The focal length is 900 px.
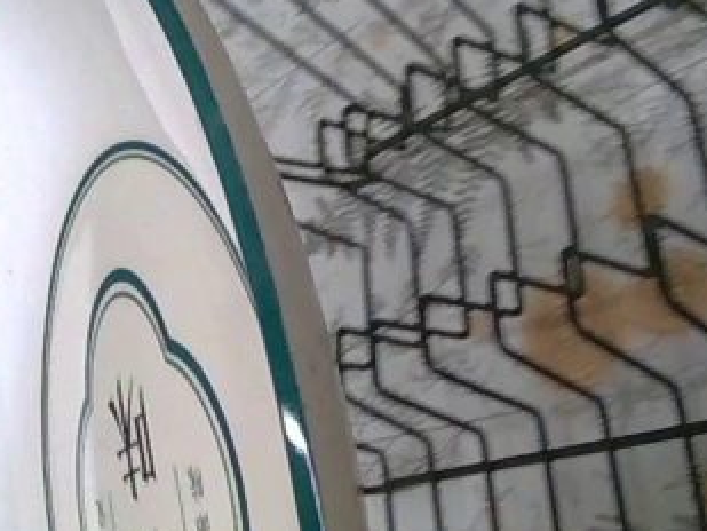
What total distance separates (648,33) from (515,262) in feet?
0.333

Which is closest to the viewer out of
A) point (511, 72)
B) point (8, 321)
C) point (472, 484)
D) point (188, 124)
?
point (188, 124)

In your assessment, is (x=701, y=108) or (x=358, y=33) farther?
(x=358, y=33)

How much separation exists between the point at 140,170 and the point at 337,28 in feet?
1.146

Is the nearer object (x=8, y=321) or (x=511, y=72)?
(x=8, y=321)

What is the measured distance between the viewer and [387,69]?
1.440 feet

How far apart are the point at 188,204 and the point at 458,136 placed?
0.284m

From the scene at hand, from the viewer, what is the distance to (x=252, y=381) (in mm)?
117

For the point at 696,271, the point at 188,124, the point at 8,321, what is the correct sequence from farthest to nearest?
the point at 696,271 > the point at 8,321 > the point at 188,124

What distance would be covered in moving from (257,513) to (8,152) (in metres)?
0.104

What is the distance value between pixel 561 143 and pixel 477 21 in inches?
3.15

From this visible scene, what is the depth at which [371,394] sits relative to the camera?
40.5 cm

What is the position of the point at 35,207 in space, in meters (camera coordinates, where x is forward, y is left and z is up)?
(0.184, 0.066, 0.012)

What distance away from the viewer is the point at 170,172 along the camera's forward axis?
0.131 metres

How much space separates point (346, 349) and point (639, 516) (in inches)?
6.32

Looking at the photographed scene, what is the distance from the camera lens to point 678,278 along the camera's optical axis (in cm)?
31.3

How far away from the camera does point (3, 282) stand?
0.203 metres

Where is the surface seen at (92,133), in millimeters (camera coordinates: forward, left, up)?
(153, 45, 23)

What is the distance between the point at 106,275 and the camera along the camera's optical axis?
6.42 inches

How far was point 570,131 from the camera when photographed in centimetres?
35.7

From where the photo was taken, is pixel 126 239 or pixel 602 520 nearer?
pixel 126 239

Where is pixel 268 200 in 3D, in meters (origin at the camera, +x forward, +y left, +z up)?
(0.074, 0.007, 0.005)

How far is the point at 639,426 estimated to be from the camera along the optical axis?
1.027 feet
